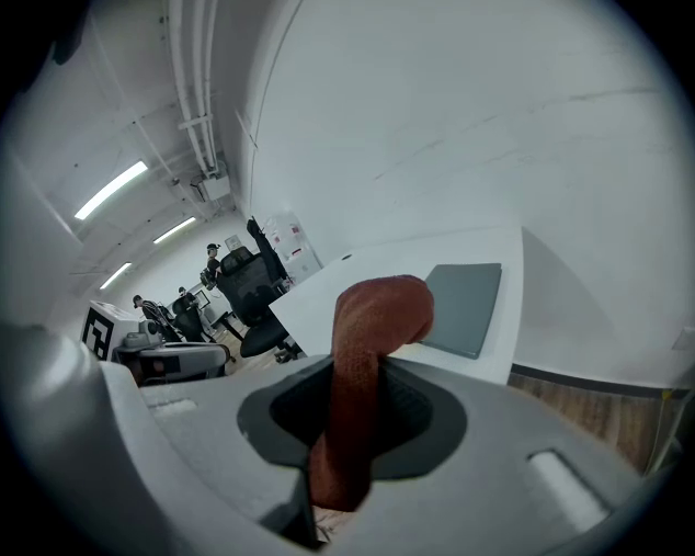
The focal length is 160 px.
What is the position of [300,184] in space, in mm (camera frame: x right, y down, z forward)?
(-369, -736, 1181)

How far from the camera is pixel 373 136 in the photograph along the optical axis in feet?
1.831

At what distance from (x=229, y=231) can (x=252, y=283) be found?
403.8cm

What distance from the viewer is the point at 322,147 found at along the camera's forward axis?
31.36 inches

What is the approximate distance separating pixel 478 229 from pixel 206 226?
5759 mm

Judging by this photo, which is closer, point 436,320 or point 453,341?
point 453,341

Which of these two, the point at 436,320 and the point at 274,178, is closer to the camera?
the point at 436,320

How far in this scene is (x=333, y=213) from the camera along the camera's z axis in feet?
3.504

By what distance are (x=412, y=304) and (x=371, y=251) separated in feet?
2.477

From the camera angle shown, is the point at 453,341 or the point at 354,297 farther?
the point at 453,341

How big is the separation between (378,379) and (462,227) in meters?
0.633

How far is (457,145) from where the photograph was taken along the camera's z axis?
0.372 m

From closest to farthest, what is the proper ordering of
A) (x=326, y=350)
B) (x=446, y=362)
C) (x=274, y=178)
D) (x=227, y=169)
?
(x=446, y=362) → (x=326, y=350) → (x=274, y=178) → (x=227, y=169)

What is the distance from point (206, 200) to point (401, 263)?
4.552 metres

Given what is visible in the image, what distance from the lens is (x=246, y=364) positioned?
6.149 ft

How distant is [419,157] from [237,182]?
12.977 ft

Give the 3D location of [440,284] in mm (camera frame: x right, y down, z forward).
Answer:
(196, 14, 323)

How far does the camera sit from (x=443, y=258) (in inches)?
16.98

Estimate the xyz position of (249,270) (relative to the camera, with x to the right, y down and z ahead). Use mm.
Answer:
(-941, -72, 1456)

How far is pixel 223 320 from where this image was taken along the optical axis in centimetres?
116.2

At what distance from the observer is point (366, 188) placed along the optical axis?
750mm

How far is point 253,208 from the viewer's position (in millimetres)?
2890

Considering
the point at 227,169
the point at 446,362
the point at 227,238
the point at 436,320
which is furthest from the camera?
the point at 227,238
